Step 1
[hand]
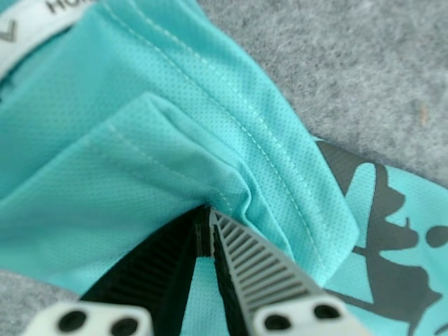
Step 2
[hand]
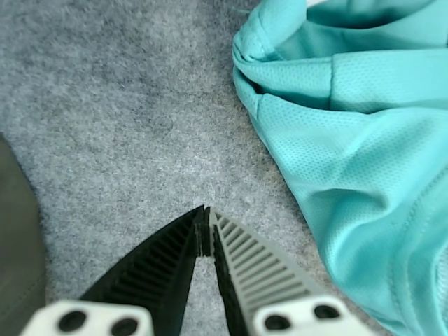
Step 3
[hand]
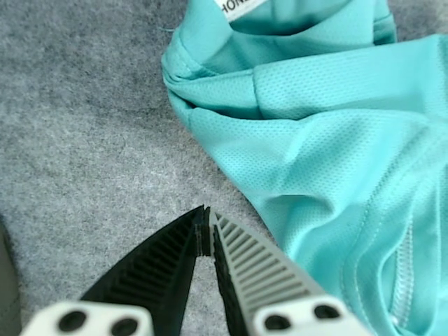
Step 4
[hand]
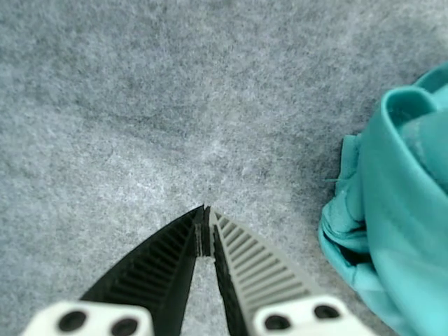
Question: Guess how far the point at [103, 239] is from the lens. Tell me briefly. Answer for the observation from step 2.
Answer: Looks like 6.8 in.

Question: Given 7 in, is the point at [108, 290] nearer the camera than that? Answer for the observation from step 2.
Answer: yes

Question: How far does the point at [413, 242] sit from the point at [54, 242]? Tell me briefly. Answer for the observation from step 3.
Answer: Around 6.9 in.

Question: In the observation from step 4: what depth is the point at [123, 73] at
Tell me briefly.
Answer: Its depth is about 5.1 in.

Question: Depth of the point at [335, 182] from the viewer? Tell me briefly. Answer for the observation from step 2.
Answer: Looks like 5.3 in.

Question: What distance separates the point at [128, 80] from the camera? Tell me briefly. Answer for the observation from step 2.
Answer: Maybe 5.6 in.

